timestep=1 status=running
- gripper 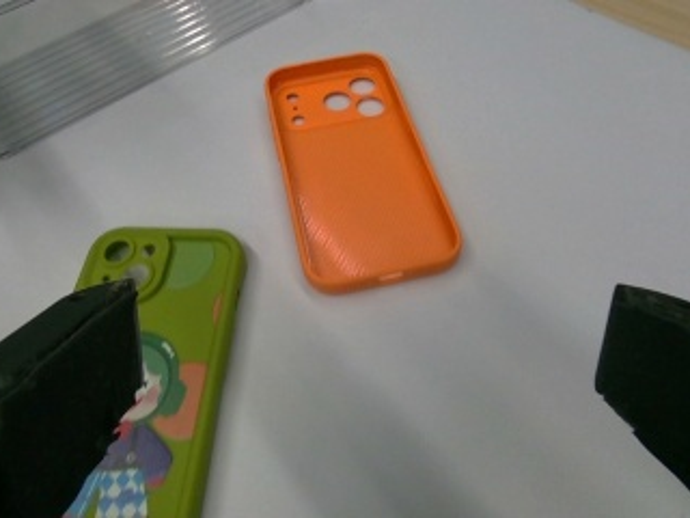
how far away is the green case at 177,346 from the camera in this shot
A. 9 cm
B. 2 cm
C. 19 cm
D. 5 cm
C
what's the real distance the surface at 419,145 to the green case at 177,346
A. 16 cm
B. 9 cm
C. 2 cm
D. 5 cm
A
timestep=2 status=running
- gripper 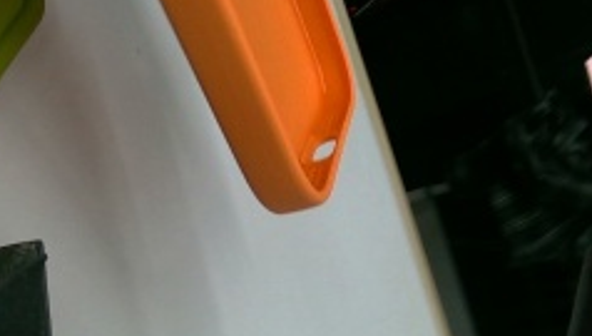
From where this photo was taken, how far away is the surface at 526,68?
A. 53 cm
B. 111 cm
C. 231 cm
B
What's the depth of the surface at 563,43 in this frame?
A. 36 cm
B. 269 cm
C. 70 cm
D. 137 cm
D
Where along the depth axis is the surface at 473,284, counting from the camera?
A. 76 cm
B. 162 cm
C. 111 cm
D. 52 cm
B
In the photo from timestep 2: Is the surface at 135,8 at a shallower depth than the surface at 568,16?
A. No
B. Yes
B
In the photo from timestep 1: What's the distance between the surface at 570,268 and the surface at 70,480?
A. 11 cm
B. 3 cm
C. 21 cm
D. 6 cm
C
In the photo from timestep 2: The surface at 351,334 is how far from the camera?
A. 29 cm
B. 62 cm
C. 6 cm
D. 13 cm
A
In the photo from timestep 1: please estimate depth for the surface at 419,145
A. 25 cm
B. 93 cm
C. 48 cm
A
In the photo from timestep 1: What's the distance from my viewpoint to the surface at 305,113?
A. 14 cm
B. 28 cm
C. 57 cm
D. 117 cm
B
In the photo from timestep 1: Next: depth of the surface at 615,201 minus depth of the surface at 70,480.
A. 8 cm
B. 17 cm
B
